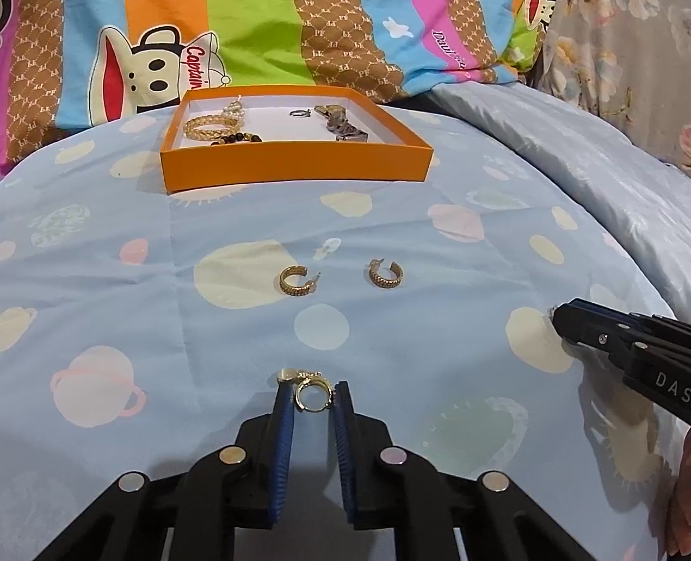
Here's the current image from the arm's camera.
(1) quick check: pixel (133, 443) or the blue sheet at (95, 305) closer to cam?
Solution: pixel (133, 443)
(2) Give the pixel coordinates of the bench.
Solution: not in the image
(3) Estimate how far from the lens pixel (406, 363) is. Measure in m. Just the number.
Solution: 0.144
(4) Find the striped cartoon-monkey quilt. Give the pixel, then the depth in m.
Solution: (258, 23), 0.401 metres
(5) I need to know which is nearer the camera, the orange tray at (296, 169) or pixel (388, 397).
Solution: pixel (388, 397)
